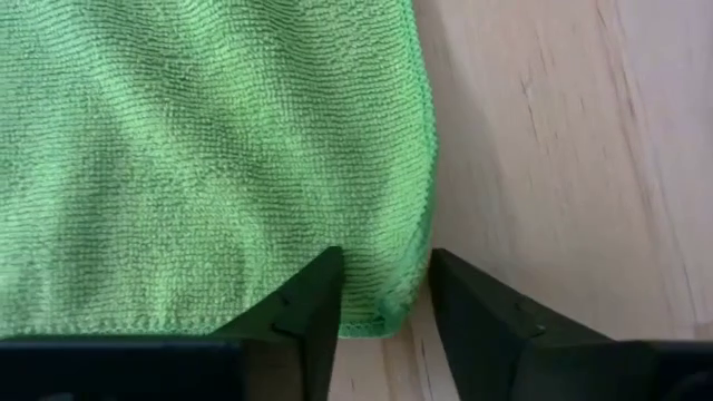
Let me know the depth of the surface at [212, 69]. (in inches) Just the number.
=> 4.4
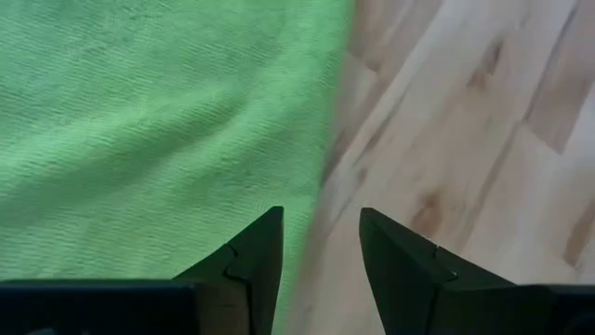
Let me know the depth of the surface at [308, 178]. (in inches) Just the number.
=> 6.4
